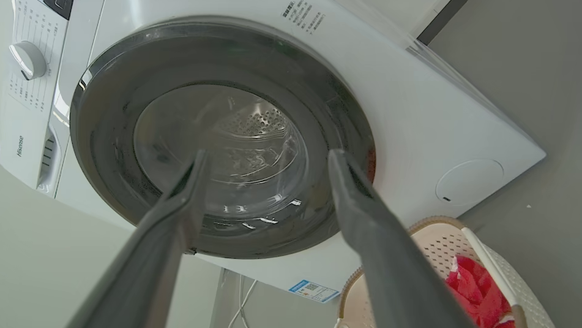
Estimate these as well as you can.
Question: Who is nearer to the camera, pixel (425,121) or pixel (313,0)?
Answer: pixel (313,0)

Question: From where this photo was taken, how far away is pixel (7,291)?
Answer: 1.015 m

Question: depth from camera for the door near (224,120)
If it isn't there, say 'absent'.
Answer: 0.530 m

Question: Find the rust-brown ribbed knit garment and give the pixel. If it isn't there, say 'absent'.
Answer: absent

